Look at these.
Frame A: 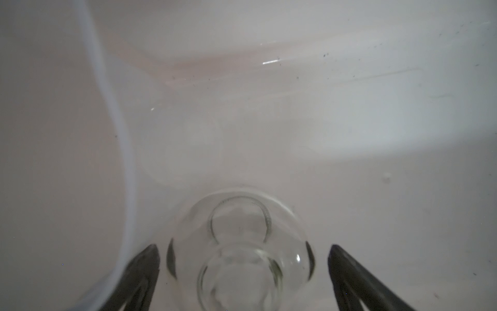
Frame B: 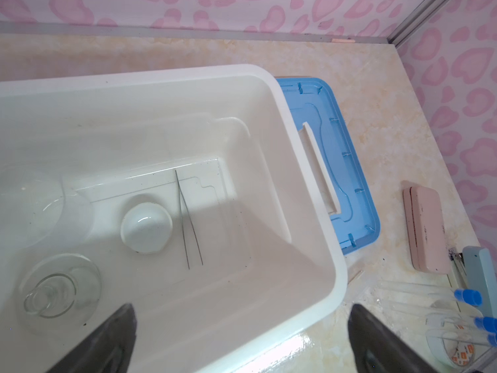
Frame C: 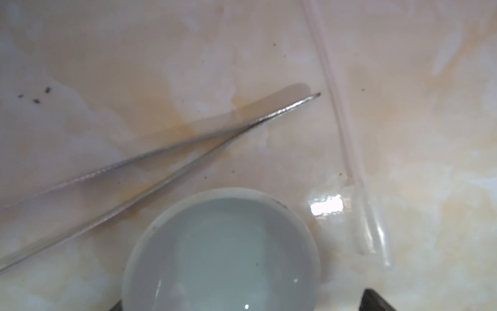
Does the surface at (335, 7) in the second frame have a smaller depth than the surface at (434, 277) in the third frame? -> No
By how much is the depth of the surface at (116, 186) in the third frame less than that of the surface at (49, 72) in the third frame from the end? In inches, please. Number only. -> 1.4
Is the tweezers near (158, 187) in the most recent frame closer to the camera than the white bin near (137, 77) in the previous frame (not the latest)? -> Yes
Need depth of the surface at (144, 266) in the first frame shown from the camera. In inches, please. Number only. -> 3.2
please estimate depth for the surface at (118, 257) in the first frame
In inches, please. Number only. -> 5.8
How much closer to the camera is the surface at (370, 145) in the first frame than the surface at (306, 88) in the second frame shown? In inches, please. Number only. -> 14.1
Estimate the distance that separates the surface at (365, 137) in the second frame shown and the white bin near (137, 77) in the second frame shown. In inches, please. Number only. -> 18.9
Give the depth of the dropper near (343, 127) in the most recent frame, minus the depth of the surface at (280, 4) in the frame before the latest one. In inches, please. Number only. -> -14.5
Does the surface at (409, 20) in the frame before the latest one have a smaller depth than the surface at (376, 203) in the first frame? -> No
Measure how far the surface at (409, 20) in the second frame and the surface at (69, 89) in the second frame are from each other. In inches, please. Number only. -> 31.6
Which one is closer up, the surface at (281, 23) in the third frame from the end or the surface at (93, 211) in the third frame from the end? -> surface at (281, 23) in the third frame from the end
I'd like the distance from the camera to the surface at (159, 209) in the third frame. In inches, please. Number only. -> 3.8
